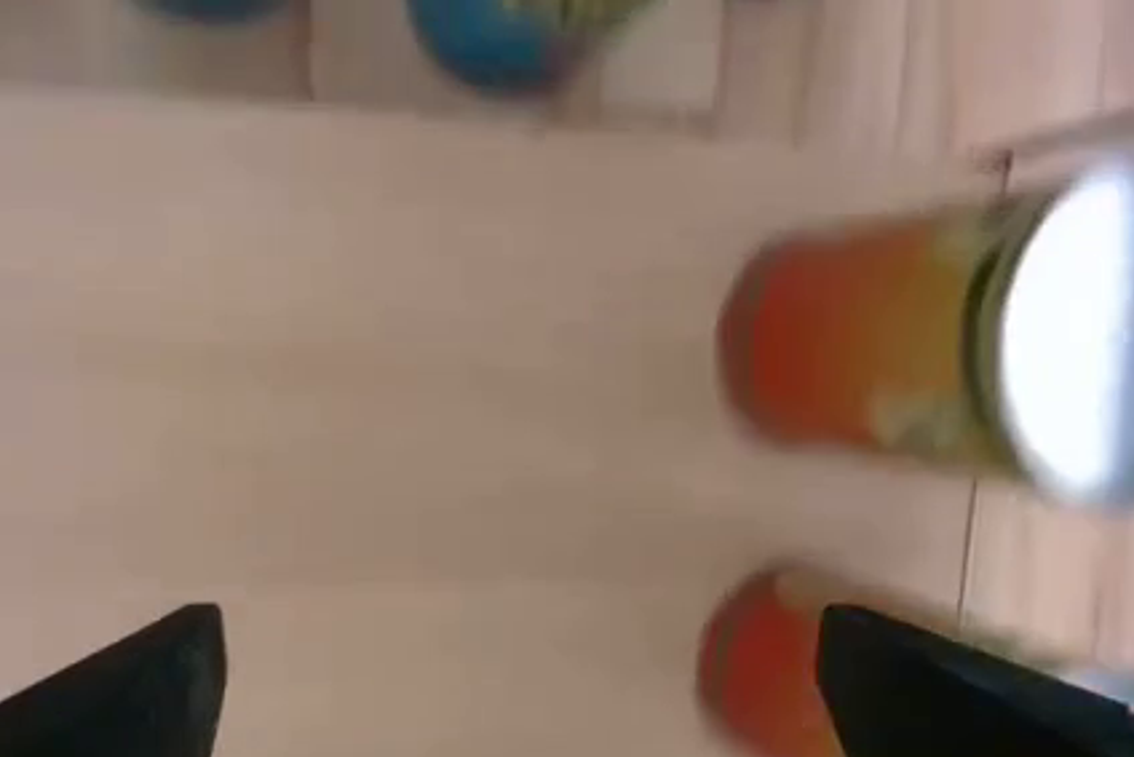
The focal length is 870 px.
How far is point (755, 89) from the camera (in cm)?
28.9
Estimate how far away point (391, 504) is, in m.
0.242
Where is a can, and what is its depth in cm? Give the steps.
Pixel: (1023, 335)
Edges: (974, 204), (1041, 488)
Span in the image = √((1041 − 974)² + (488 − 204)²) = 292 px
True span ≈ 5.8 cm
Depth = focal length × true span / span in the image = 870 × 5.8 / 292 = 17.3 cm
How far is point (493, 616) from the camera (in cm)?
25.3
